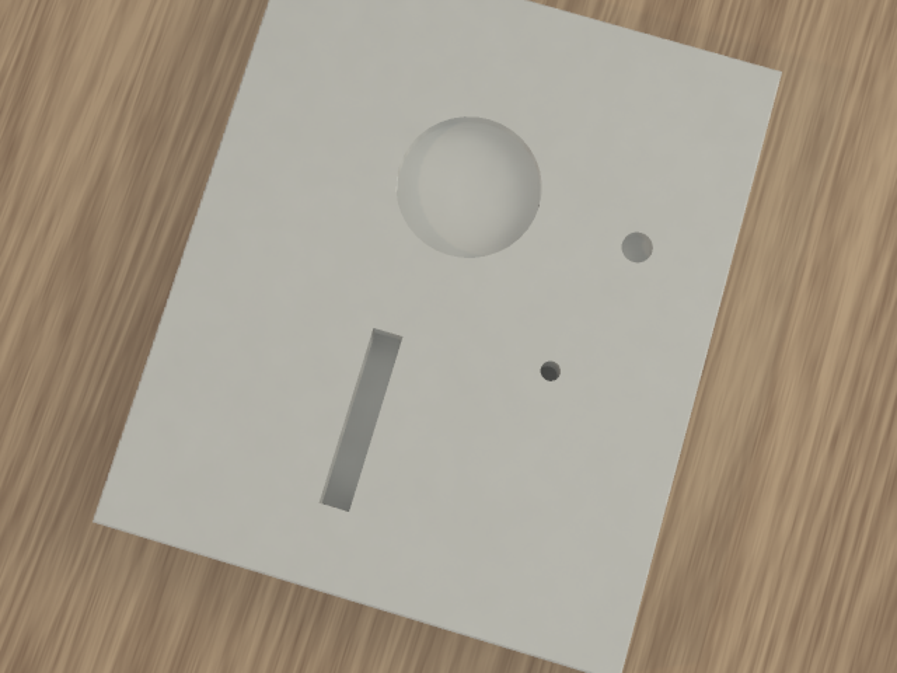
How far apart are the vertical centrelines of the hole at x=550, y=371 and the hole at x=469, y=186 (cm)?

5 cm

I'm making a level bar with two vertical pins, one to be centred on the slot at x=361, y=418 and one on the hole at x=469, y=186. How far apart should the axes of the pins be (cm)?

6 cm

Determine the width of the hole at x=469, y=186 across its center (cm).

4 cm

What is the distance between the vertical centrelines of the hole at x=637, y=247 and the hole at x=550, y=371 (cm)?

4 cm

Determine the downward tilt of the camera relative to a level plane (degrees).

81 degrees

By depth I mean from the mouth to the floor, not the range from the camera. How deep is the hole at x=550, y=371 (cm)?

1 cm

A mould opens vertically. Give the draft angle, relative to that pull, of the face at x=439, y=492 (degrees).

90 degrees

